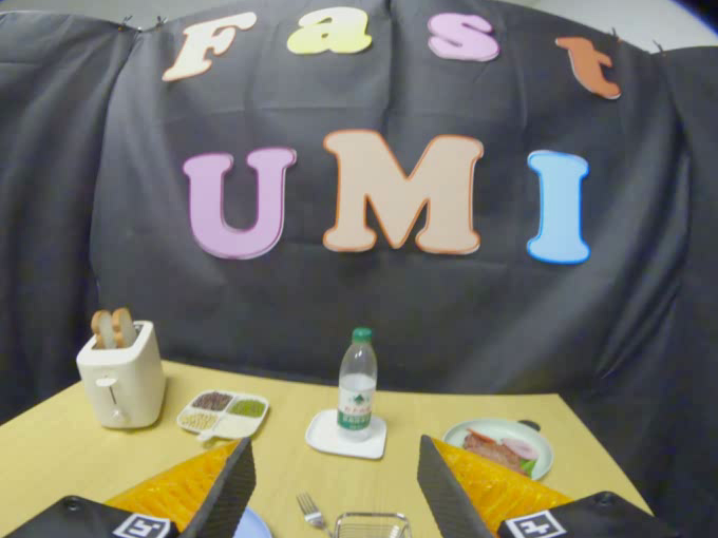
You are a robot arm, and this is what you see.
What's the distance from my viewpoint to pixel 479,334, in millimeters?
751 millimeters, roughly.

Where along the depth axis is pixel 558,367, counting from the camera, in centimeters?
Maybe 72 centimeters.

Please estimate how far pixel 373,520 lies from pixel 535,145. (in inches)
Somewhere around 34 inches.

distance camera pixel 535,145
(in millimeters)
I'd say 667 millimeters.

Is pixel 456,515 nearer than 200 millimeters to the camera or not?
yes

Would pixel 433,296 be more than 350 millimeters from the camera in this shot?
yes

